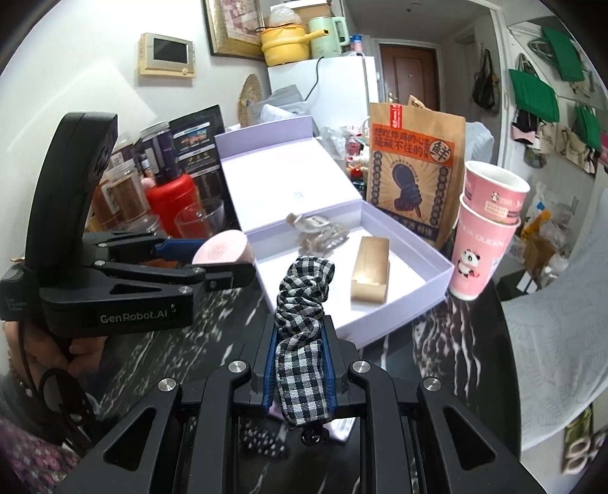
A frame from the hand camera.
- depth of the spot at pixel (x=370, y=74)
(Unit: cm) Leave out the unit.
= 76.4
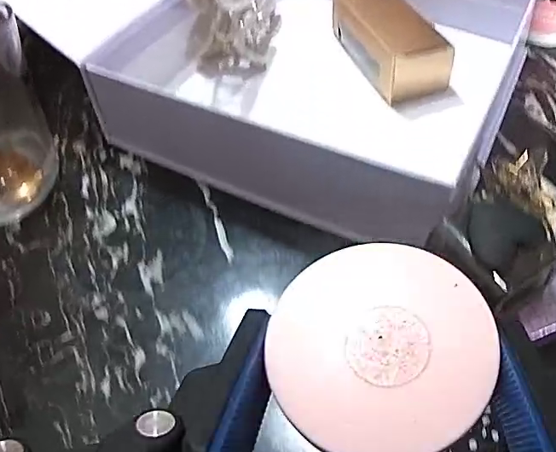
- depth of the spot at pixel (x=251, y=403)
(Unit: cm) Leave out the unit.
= 10.0
